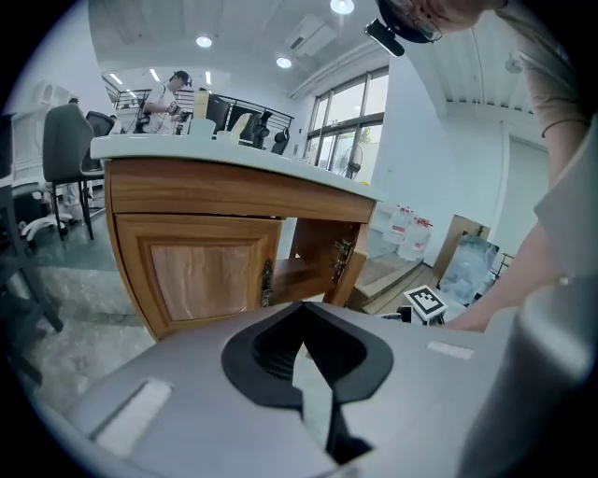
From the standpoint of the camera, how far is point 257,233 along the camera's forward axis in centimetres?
21.8

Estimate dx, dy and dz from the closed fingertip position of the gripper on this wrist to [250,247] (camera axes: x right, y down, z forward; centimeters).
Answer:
(-9.3, -3.6, 11.4)

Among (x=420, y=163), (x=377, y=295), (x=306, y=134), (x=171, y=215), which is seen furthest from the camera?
(x=306, y=134)

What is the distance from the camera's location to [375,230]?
7.637 feet

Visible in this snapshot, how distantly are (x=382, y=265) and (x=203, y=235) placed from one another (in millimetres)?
1373

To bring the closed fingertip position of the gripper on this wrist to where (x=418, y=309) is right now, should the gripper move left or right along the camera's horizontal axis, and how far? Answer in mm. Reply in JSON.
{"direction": "right", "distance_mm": 185}

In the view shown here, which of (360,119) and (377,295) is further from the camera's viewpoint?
(360,119)

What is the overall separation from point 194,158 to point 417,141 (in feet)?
9.66

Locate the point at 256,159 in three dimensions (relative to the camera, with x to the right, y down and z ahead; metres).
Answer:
(-0.056, -0.097, 0.156)

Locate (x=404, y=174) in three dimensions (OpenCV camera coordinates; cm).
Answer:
(172.0, -107.7, 195.8)

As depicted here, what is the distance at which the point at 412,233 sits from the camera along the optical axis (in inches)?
55.65

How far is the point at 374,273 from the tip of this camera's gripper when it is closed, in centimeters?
111.2

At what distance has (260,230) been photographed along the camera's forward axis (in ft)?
0.72

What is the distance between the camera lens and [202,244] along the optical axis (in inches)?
6.98

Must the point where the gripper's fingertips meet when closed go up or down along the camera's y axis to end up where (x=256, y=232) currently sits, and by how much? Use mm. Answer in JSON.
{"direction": "up", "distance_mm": 61}

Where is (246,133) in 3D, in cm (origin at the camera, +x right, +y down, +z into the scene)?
(-57.7, -106.9, 119.9)

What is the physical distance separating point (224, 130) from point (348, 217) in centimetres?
155.5

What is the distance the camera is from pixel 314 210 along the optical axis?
0.835 feet

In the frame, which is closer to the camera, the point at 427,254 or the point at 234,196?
the point at 234,196

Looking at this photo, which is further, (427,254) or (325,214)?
(427,254)

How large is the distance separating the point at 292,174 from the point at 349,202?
16.4 cm

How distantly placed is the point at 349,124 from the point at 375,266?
12.143 ft

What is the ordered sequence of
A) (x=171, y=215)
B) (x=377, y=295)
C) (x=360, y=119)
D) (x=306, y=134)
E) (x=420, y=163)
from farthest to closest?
(x=306, y=134)
(x=360, y=119)
(x=420, y=163)
(x=377, y=295)
(x=171, y=215)

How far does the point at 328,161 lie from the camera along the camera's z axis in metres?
3.74

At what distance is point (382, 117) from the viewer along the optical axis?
223.0cm

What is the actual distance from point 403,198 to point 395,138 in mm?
1135

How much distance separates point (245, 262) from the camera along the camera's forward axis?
0.754ft
